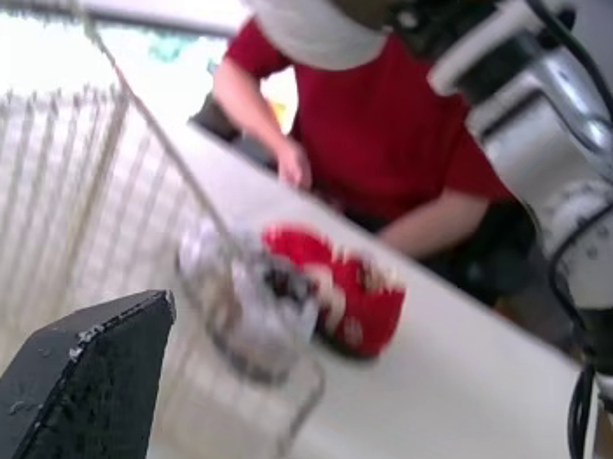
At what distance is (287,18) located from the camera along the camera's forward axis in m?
0.343

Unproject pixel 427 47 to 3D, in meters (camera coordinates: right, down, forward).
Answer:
(0.061, -0.091, 0.345)

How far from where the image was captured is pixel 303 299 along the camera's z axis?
50.2 centimetres

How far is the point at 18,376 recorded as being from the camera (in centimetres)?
7.1

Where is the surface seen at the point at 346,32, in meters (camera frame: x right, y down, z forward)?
(0.021, -0.098, 0.348)

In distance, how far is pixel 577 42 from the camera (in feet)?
1.102

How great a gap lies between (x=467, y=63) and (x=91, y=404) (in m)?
0.299

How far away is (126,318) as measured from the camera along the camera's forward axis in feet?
0.281

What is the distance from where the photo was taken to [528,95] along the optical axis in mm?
330

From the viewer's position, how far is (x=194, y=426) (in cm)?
41.2

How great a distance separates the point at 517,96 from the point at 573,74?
33mm

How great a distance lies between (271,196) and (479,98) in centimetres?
45.1

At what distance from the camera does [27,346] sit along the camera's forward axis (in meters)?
0.077

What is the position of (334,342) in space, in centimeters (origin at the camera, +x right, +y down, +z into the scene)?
(2.3, 9.1, 55.3)

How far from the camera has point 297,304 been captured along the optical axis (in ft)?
1.618

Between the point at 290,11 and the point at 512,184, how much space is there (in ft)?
0.453
